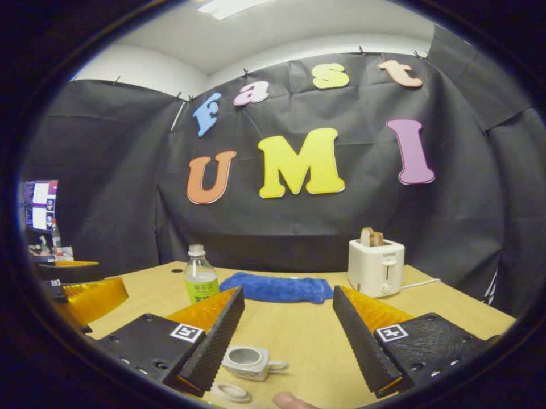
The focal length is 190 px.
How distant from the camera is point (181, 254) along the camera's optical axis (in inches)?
38.20

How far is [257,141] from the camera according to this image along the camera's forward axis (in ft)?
2.738

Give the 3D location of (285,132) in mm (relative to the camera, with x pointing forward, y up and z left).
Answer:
(776, 364, -53)

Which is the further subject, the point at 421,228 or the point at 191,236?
the point at 191,236

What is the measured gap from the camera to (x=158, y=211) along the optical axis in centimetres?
99.1

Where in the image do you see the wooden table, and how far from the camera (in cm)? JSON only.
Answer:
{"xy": [300, 334], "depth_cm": 29.3}

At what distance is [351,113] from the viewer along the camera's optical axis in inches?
25.89

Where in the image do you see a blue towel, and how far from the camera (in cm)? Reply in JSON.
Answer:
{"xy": [277, 287], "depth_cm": 54.1}

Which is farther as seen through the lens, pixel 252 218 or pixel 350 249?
pixel 252 218

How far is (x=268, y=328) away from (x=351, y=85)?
3.562ft

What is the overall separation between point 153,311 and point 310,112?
101.4 cm

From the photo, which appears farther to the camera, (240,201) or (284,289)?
(240,201)

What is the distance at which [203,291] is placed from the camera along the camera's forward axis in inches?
10.62

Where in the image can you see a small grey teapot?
[249, 360]

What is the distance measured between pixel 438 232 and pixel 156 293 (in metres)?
1.052

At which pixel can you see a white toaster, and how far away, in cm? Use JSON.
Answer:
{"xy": [375, 266], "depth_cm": 39.8}

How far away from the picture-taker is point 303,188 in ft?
2.391

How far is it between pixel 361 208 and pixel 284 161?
1.231ft

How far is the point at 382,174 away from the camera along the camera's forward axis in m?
0.588

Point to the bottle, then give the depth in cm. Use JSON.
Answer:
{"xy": [201, 282], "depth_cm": 27.3}

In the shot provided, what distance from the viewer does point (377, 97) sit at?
0.601m

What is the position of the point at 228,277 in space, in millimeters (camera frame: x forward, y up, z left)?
(687, -328, 182)
